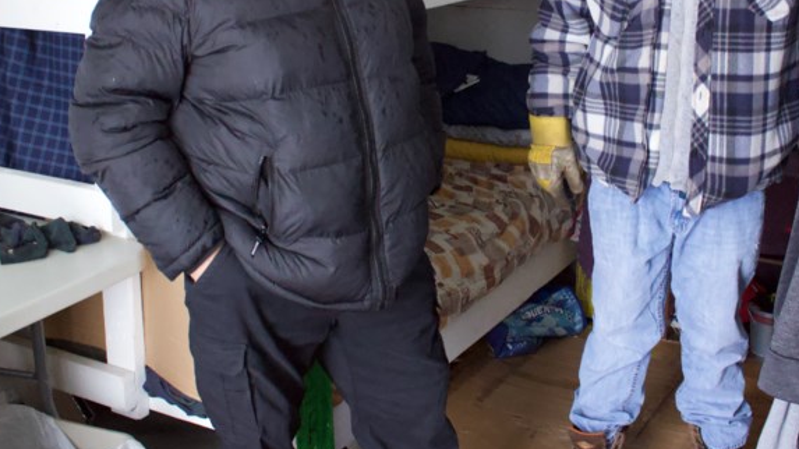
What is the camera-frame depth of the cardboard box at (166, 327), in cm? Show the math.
Edges: (146, 256), (198, 399)
Real size across the line of sight ≈ 27.6 cm
Apparent size = √((198 − 146)² + (399 − 256)²) = 152 px
Focal length ≈ 1060 px
Distance = focal length × real size ÷ apparent size = 1060 × 27.6 ÷ 152 = 192.5 cm
